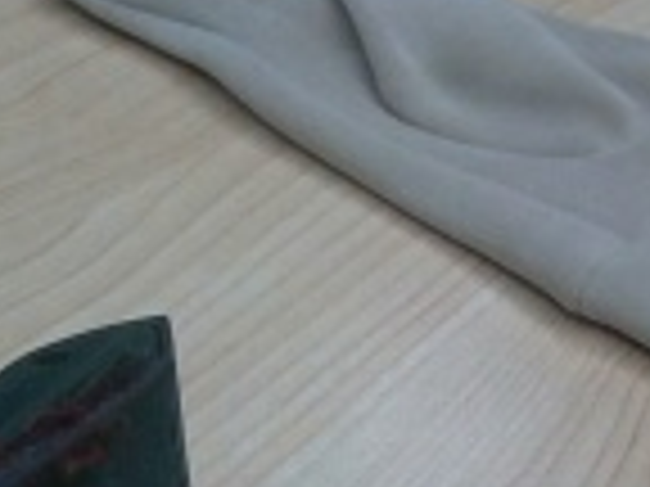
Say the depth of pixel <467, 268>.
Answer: 19.6 cm
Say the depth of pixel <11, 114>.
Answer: 24.9 cm
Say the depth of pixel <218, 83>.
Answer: 25.4 cm
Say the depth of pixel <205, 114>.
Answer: 24.4 cm
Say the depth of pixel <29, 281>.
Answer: 20.3 cm
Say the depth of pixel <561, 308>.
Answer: 18.4 cm
